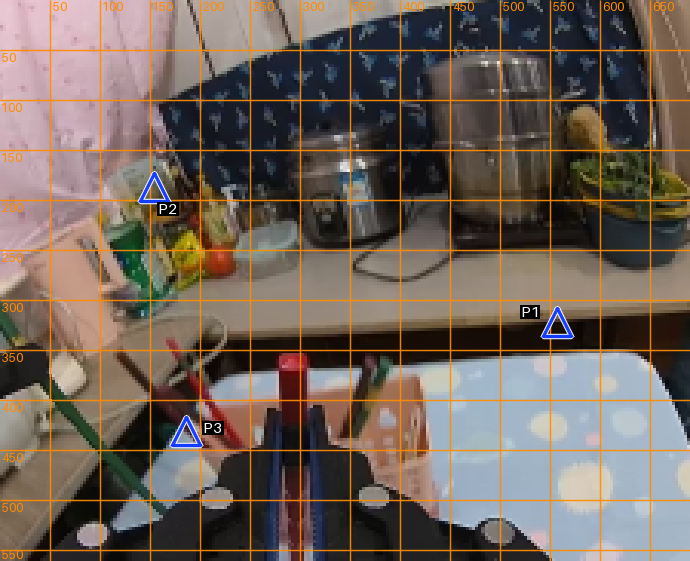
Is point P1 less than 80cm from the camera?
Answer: Yep.
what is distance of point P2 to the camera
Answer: The estimated depth of point P2 from the camera is 112.8cm.
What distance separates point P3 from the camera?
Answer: The camera sees point P3 at a depth of 28.9cm.
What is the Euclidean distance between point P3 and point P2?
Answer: Point P3 and point P2 are 104.5cm apart.
